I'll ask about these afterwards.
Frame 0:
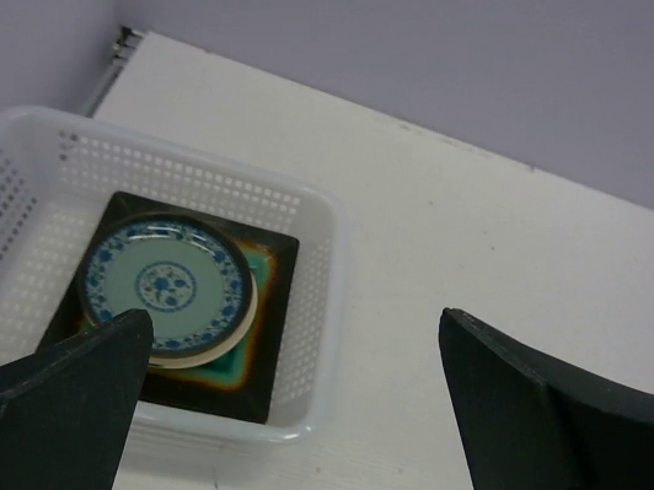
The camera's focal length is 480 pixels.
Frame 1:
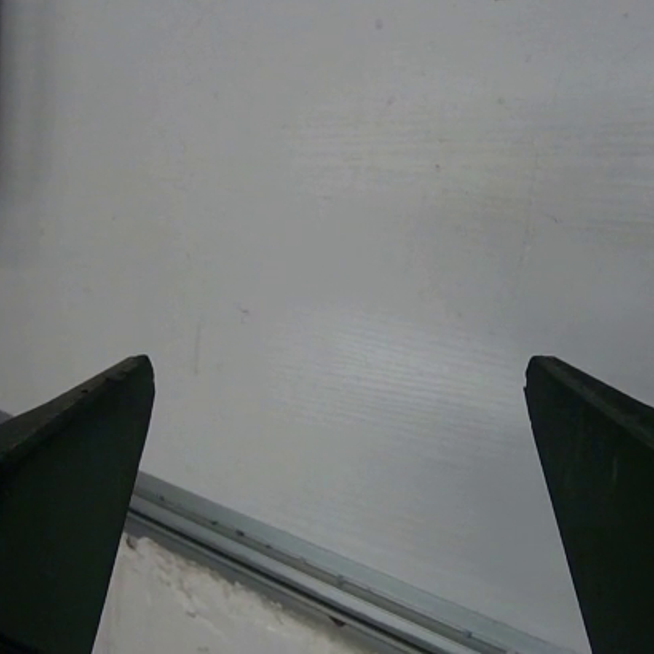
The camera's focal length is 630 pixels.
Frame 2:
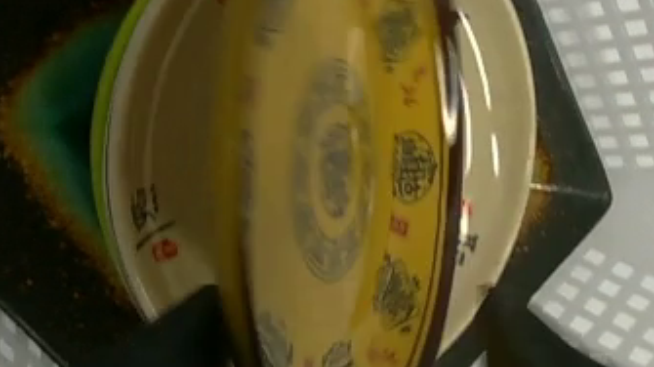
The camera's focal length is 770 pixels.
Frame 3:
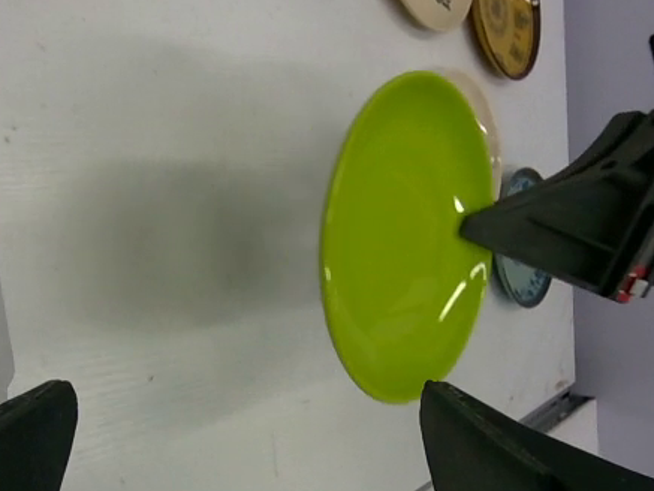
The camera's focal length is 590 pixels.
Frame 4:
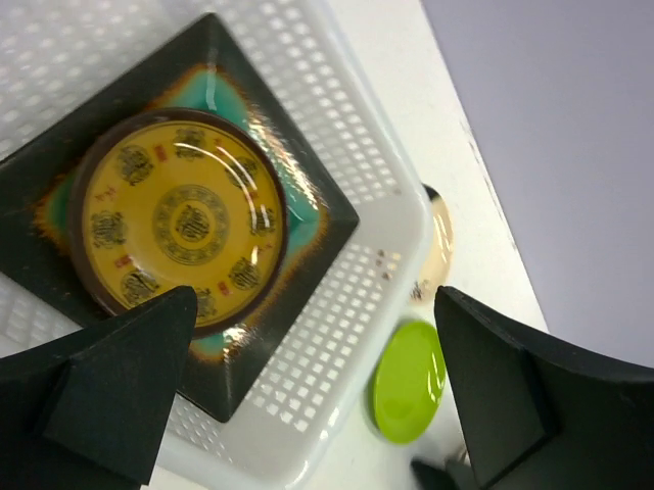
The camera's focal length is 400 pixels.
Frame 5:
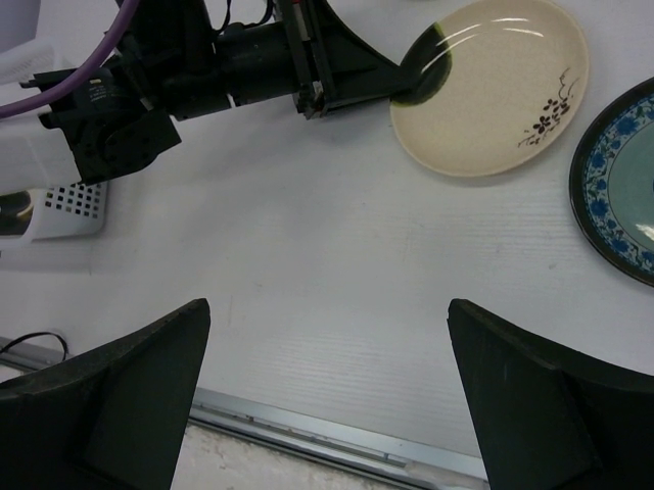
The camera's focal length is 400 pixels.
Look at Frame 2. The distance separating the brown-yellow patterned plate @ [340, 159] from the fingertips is 29 mm.
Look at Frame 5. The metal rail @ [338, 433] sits 249 mm from the gripper's fingertips.
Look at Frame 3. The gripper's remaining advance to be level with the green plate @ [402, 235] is 140 mm.
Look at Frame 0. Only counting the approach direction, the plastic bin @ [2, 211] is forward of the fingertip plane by 234 mm.
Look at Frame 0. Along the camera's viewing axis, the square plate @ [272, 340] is 456 mm out.
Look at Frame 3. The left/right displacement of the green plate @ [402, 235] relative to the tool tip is 73 mm to the right.
